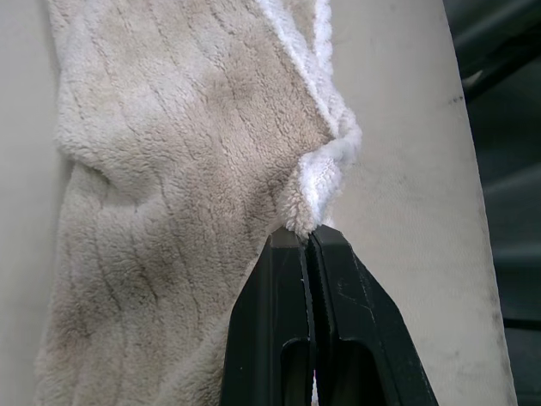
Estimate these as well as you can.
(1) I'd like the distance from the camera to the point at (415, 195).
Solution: 13.3 centimetres.
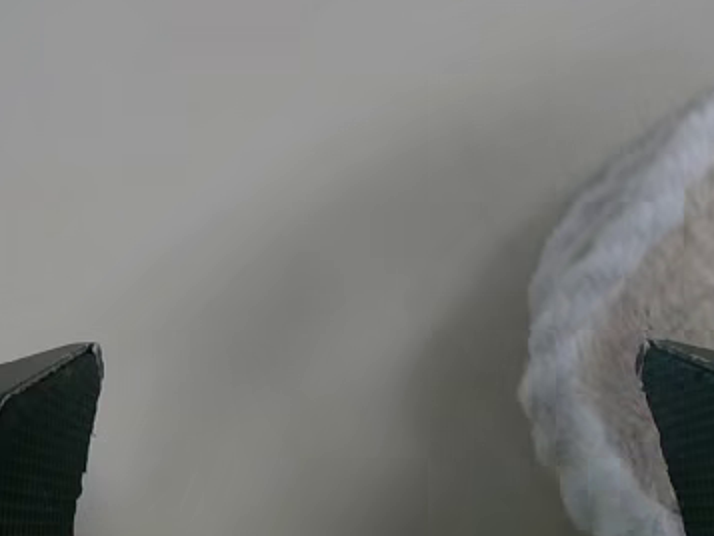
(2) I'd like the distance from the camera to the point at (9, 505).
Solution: 6.9 centimetres.
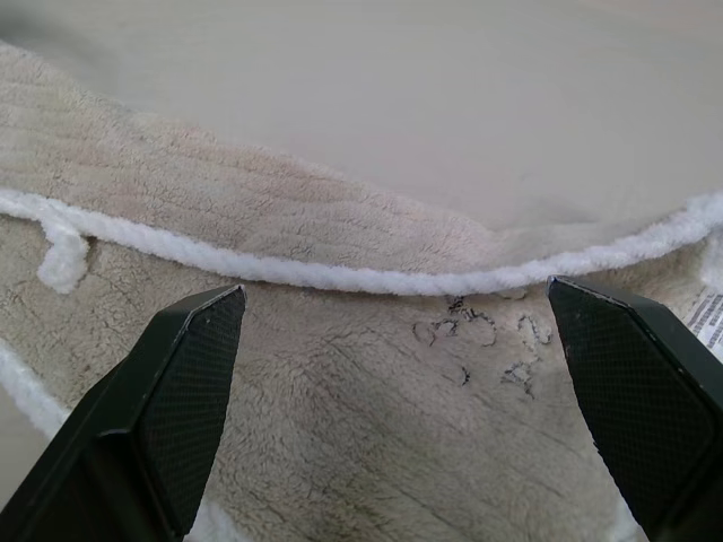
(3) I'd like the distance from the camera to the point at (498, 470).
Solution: 11.0 centimetres.
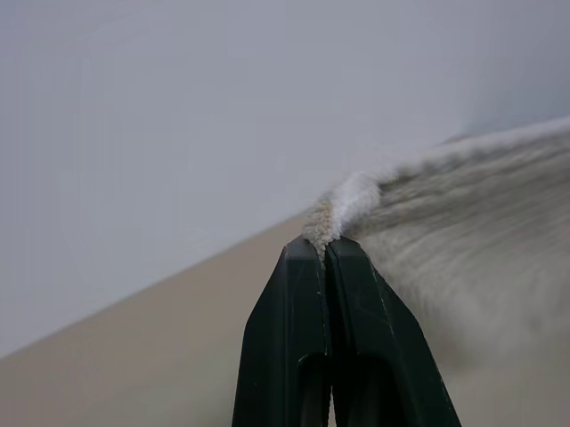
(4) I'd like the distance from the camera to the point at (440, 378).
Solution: 5.8 centimetres.
